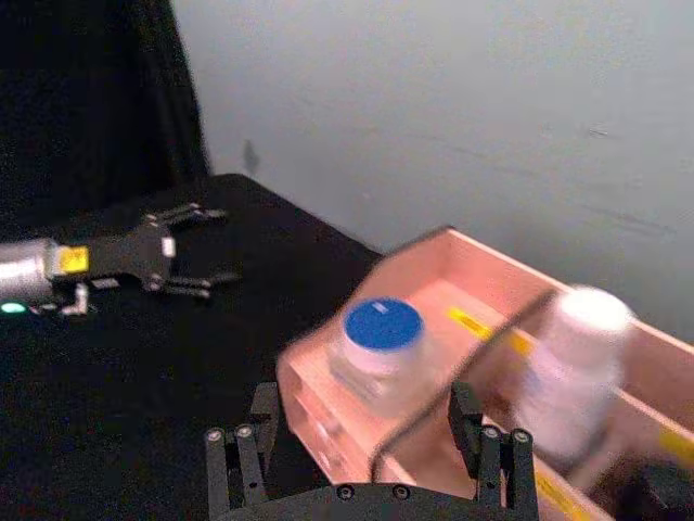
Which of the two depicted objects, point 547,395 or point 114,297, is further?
point 114,297

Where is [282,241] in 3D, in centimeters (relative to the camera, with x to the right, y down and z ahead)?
(-9.4, -2.9, 65.0)

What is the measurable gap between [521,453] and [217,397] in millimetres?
338

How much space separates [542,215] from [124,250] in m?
0.377

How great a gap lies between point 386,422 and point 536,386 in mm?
100

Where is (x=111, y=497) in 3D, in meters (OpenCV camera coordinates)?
(-0.183, 0.186, 0.332)

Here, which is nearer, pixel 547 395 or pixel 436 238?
pixel 547 395

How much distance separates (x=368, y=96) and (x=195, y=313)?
333 mm

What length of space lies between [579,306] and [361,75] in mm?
396

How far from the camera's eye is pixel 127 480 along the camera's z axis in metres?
0.343

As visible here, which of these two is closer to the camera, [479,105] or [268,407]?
[268,407]

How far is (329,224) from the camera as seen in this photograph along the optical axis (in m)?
0.697

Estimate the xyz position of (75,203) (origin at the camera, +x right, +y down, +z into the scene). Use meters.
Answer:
(-0.545, -0.116, 0.858)

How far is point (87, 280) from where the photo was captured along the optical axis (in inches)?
14.07

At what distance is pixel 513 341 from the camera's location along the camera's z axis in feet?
0.957

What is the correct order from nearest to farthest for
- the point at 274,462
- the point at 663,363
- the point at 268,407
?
the point at 268,407 < the point at 663,363 < the point at 274,462

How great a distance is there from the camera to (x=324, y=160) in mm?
636

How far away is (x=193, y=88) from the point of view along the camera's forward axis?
35.88 inches

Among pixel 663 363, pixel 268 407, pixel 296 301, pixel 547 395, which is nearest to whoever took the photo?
pixel 268 407

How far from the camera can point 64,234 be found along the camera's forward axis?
729 millimetres

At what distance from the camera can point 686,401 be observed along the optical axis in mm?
262

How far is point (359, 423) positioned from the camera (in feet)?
0.924

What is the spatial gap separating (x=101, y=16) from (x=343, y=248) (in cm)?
63.1
